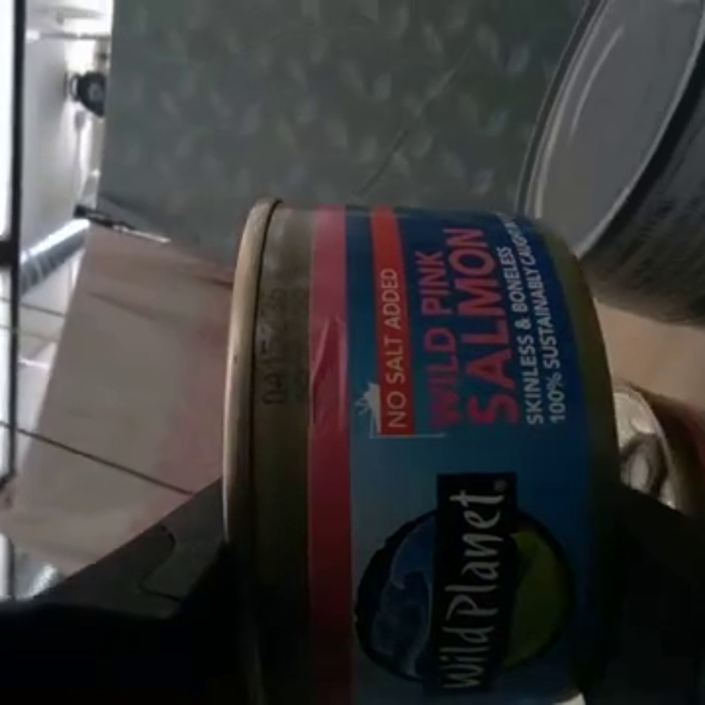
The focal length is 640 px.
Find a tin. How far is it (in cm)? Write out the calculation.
Position in the image: (422, 431)
Edges: (226, 452), (615, 452)
Size in the image = 615 - 226 = 389 px
Actual size ≈ 4.7 cm
Depth = focal length · actual size / size in the image = 640 · 4.7 / 389 = 7.7 cm
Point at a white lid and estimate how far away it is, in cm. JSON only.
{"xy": [635, 51], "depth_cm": 13.0}
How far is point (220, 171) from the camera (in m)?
1.60
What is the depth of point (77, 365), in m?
1.62
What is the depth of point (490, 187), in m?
1.59
